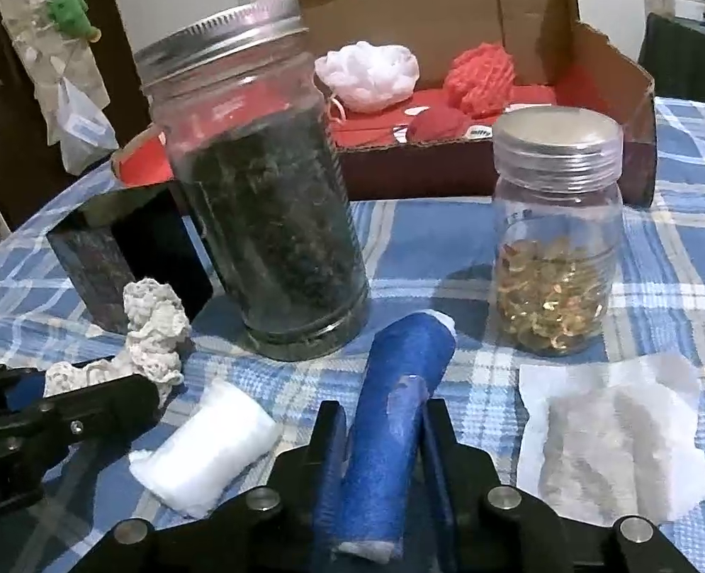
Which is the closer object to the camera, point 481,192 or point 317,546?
point 317,546

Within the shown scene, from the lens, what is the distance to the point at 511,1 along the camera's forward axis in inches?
13.44

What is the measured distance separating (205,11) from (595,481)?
168.8cm

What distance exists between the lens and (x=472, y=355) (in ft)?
0.49

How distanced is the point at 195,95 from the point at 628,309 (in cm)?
16.8

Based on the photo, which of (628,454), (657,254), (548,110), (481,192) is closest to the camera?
(628,454)

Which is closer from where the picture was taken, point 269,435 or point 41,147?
point 269,435

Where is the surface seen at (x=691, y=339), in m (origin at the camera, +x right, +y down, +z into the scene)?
(0.125, 0.019, 0.125)

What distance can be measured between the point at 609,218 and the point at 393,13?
382 millimetres

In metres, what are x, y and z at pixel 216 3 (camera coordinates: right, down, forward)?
(-0.492, -0.994, 1.255)

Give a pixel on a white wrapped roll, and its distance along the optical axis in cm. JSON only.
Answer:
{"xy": [205, 452], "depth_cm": 12.2}

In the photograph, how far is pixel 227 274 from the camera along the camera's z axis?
152mm

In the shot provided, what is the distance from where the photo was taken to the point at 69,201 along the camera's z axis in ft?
1.59

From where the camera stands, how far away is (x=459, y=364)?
0.483ft

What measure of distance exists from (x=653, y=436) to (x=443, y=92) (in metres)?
0.40

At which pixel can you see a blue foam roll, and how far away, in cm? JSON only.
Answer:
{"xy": [392, 416], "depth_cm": 11.1}

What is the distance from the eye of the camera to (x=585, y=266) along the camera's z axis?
0.395ft

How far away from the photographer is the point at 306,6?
405 millimetres

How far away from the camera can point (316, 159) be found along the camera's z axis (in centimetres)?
13.5
